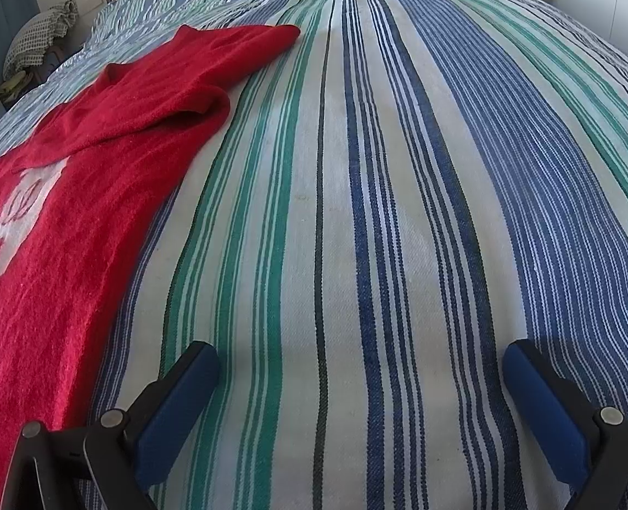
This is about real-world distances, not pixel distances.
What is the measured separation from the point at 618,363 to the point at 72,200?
10.65 inches

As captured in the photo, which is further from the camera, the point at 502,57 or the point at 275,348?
the point at 502,57

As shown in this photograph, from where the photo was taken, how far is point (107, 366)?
106mm

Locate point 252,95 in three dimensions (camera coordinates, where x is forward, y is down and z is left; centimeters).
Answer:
(20.2, -10.3, 4.2)

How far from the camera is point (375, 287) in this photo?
0.332 ft

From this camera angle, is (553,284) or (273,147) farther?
(273,147)

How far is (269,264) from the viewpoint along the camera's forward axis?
11.6cm

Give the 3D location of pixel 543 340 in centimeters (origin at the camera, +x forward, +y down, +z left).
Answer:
(8.1, 2.6, -6.7)

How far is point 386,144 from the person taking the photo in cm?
13.9

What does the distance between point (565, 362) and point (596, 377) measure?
1.2 cm

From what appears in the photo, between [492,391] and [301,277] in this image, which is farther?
[301,277]

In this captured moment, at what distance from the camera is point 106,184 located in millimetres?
168

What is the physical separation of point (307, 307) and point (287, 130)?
99 millimetres

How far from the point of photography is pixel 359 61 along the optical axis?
0.19 meters

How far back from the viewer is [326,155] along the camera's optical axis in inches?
5.67

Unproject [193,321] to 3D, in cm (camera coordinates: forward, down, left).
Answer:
(11.0, 2.3, 4.2)

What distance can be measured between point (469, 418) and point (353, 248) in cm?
6.4

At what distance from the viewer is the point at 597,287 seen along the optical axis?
82 mm

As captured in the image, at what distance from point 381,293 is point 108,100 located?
1.088ft

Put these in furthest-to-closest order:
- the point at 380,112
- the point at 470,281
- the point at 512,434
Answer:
1. the point at 380,112
2. the point at 470,281
3. the point at 512,434

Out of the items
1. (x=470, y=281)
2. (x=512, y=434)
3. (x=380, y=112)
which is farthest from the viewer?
(x=380, y=112)

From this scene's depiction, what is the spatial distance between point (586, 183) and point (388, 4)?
0.904 ft

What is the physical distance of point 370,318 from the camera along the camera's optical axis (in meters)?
0.10
